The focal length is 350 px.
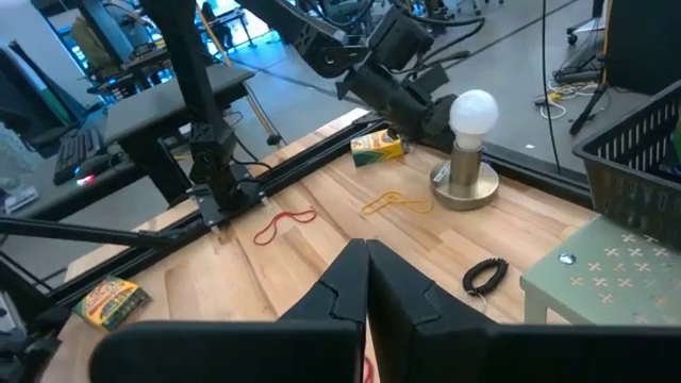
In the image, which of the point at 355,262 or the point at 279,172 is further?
the point at 279,172

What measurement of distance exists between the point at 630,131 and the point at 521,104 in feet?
7.872

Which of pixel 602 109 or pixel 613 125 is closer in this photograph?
pixel 613 125

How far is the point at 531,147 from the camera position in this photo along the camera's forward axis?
1.901m

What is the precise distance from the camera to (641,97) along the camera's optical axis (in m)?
1.927

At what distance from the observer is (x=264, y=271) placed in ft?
1.706

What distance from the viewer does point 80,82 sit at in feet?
13.139

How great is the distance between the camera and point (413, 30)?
1.501 ft

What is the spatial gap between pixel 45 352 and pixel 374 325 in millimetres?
627

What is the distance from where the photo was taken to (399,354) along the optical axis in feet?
0.218

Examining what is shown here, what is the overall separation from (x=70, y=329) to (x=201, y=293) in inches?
9.21

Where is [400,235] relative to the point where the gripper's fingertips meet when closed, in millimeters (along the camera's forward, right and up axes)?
(383, 80, -42)

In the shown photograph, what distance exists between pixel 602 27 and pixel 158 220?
329.2 cm

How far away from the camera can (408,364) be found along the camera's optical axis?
62 millimetres

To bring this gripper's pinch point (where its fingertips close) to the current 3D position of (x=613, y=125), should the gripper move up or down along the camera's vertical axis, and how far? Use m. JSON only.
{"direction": "up", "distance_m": 0.061}

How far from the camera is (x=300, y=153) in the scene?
773 mm

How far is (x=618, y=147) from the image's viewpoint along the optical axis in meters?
0.217

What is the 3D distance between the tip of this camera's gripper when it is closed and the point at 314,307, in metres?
0.049

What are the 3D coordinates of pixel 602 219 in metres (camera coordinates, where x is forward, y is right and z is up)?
(0.225, 0.176, -0.017)

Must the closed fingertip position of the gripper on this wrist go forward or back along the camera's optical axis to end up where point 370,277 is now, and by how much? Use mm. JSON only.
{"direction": "back", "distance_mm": 25}

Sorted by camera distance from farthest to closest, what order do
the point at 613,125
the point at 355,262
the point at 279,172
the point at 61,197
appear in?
the point at 61,197 > the point at 279,172 > the point at 613,125 > the point at 355,262

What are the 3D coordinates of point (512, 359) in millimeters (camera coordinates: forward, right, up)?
(34, 18, -17)

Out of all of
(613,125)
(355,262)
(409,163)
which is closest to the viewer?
(355,262)

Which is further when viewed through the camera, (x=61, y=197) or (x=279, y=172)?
(x=61, y=197)

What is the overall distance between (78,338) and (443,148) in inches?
26.29

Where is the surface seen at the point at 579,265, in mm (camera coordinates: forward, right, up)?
(205, 146, -44)

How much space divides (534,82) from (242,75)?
90.01 inches
